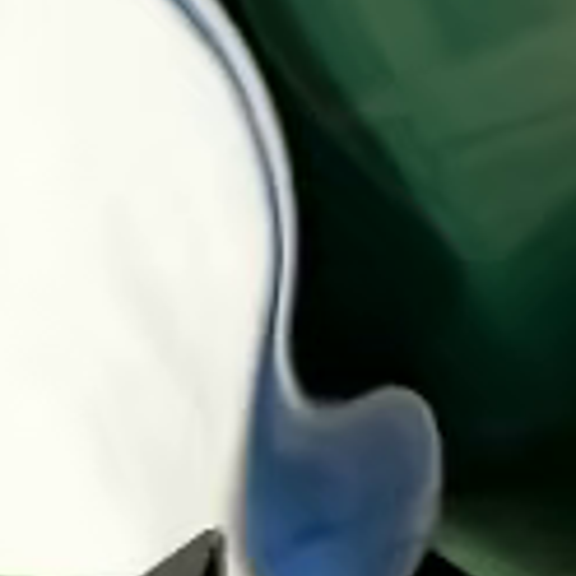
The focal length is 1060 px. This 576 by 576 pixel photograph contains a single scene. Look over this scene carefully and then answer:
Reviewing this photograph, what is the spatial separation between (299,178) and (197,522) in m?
0.07

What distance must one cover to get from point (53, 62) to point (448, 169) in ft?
0.18

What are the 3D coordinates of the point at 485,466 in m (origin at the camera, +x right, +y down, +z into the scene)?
(0.025, 0.023, 0.135)

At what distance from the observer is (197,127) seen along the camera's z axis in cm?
13.4

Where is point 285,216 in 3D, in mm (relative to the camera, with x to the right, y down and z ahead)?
(0, -9, 134)

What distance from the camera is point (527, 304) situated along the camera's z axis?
4.74 inches

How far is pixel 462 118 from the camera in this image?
11.4 cm

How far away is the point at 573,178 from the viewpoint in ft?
0.36

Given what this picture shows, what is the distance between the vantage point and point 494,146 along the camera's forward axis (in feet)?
0.37

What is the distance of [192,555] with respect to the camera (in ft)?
0.49

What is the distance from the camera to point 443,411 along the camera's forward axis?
5.32 inches

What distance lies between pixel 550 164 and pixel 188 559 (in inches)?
2.97

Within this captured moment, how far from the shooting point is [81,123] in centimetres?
14.3

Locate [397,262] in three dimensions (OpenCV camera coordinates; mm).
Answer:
(13, -3, 128)

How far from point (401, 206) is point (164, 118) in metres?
0.03

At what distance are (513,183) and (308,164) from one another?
0.03 meters

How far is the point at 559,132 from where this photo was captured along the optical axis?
4.28 inches
